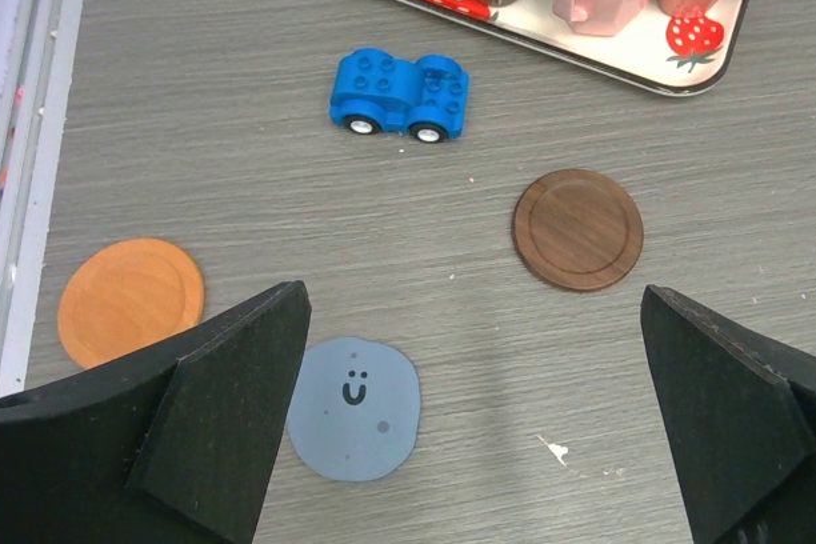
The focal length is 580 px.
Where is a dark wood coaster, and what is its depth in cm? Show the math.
Position in the image: (578, 228)
Opposite edges: (511, 230), (643, 230)
Size in pixels = 643 - 511 = 132 px
Actual size ~ 9.1 cm
Depth = focal length * actual size / size in pixels = 580 * 9.1 / 132 = 40.0 cm
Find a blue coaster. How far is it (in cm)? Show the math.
Position in the image: (354, 406)
Opposite edges: (342, 480), (370, 340)
Size in pixels = sqrt((370 - 342)**2 + (480 - 340)**2) = 143 px
Actual size ~ 8.3 cm
Depth = focal length * actual size / size in pixels = 580 * 8.3 / 143 = 33.7 cm
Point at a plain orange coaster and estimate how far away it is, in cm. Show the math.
Position in the image: (131, 299)
Opposite edges: (57, 324), (198, 268)
Size in pixels = sqrt((198 - 57)**2 + (324 - 268)**2) = 152 px
Actual size ~ 9.1 cm
Depth = focal length * actual size / size in pixels = 580 * 9.1 / 152 = 34.7 cm
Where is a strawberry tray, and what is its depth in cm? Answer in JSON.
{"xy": [614, 64], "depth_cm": 44.7}
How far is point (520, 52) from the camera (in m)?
0.45
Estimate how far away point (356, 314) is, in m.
0.37
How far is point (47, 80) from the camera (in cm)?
44.0
